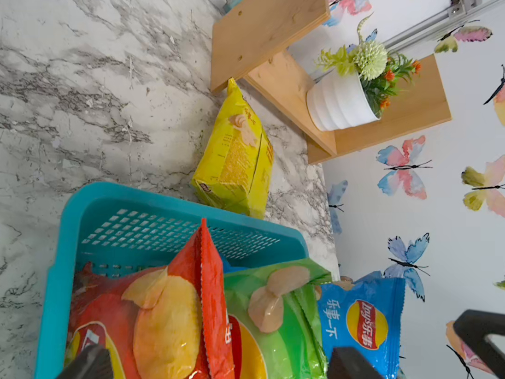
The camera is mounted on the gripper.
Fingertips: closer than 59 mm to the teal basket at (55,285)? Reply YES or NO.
NO
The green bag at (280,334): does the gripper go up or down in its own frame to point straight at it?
down
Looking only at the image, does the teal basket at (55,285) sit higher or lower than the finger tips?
higher
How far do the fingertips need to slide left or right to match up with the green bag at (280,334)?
44 mm to the right
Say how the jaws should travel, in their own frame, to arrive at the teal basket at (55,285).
92 mm to the left, 37 mm down, 68 mm forward
